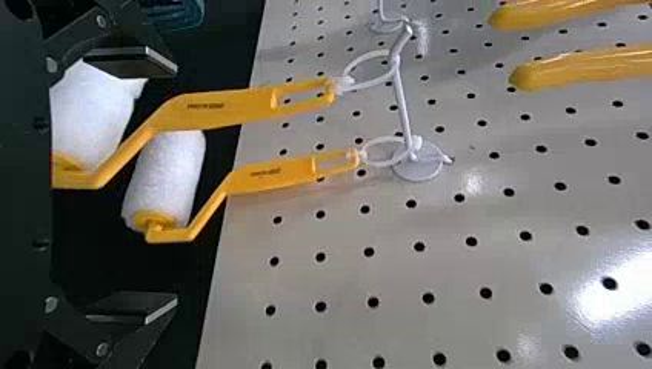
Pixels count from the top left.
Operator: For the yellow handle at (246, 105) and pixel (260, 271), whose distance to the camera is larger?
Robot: Pixel (260, 271)
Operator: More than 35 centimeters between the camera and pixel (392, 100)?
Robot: No
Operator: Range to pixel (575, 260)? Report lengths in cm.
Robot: ~17 centimeters
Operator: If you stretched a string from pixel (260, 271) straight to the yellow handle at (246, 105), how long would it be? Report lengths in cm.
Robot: ~10 centimeters
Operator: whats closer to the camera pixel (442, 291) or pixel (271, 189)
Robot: Pixel (442, 291)
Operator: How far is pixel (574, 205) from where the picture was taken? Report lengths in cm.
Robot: ~19 centimeters
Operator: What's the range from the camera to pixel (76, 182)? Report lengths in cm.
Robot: ~15 centimeters
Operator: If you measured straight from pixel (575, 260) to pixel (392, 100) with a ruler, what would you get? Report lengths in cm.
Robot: ~16 centimeters
